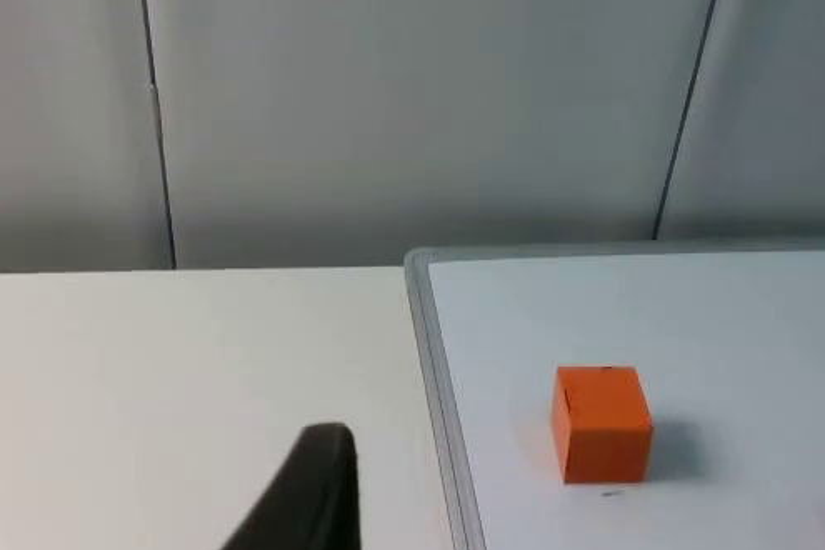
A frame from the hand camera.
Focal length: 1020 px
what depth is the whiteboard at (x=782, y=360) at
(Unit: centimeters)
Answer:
71.9 cm
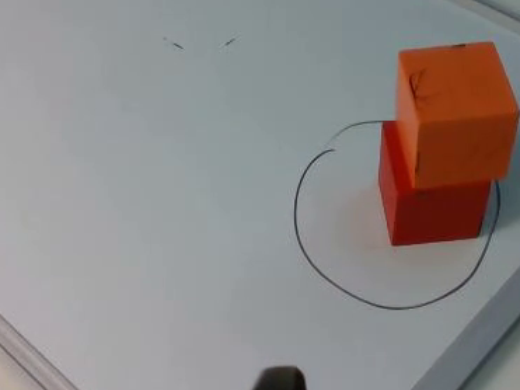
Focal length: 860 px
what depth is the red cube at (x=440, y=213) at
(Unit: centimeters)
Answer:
46.6 cm
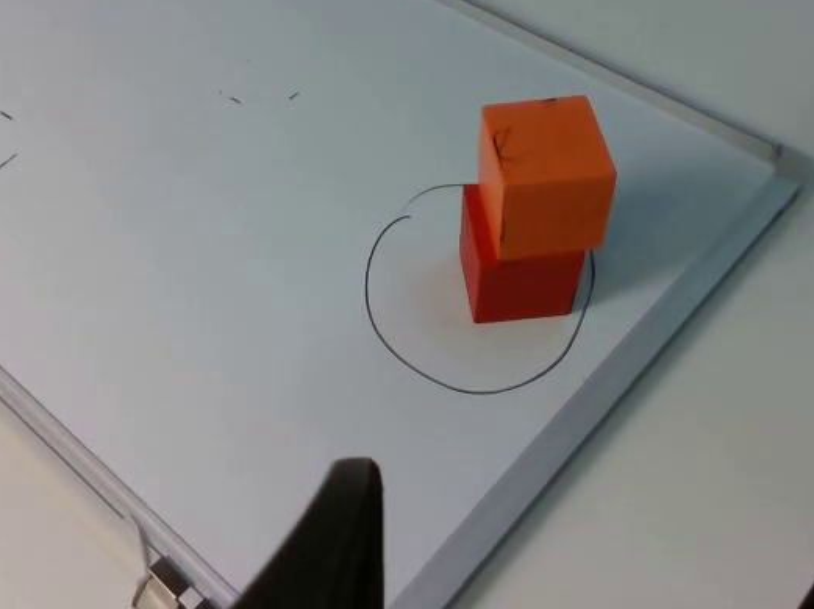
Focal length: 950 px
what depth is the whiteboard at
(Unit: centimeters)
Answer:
59.1 cm
